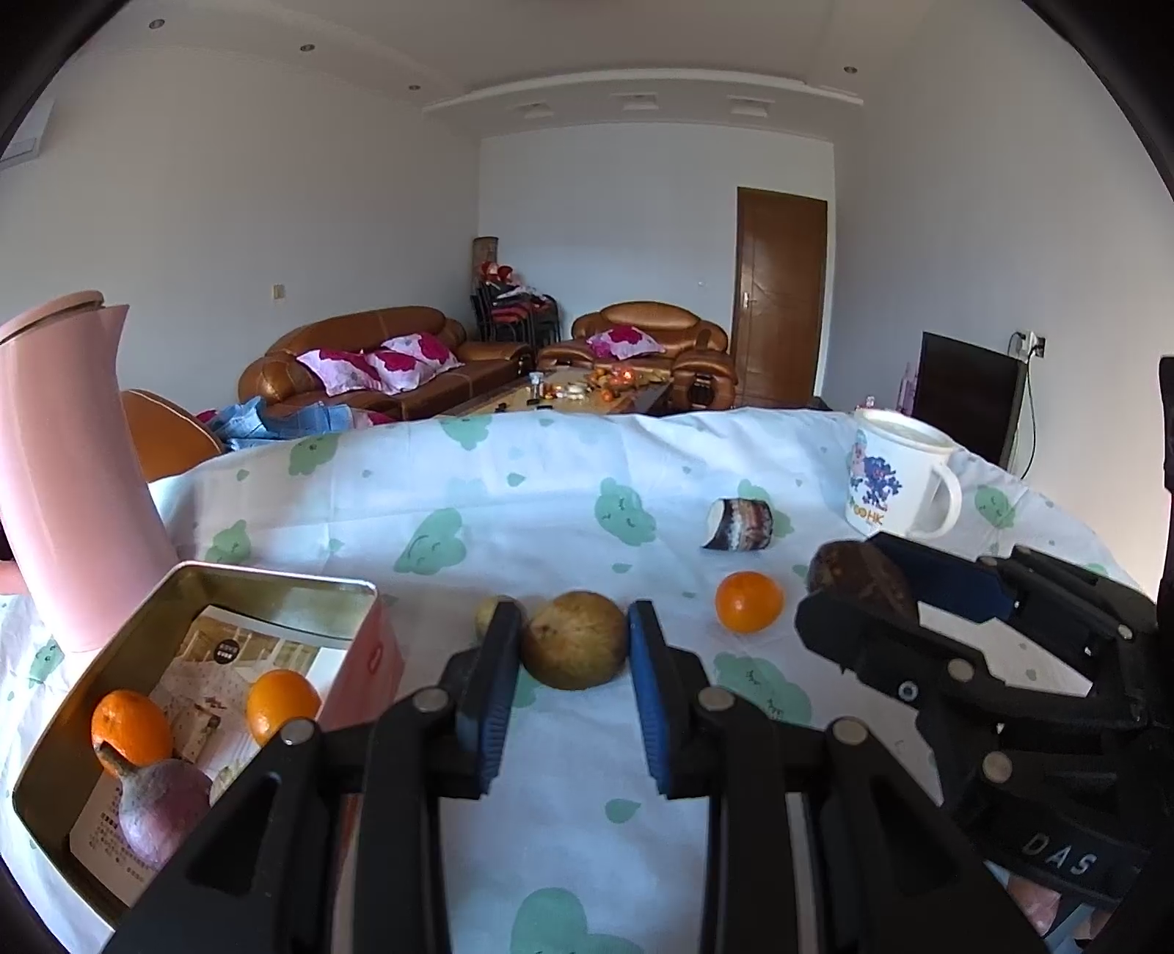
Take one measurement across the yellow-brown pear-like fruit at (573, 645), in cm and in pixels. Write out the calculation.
Physical size ≈ 2.5 cm
Edges: (572, 591), (575, 690)
Apparent size = √((575 - 572)² + (690 - 591)²) = 99 px
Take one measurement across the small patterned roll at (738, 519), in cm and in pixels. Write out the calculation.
Physical size ≈ 3.8 cm
Edges: (737, 551), (740, 497)
Apparent size = √((740 - 737)² + (551 - 497)²) = 54 px
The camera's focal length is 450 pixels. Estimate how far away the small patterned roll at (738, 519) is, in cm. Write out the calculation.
Distance = focal length · physical size / apparent size = 450 · 3.8 / 54 = 31.7 cm
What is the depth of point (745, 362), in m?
3.886
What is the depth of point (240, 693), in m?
0.169
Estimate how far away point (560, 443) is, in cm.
36.2
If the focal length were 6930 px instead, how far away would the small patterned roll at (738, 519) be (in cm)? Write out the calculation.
Distance = focal length · physical size / apparent size = 6930 · 3.8 / 54 = 487.7 cm
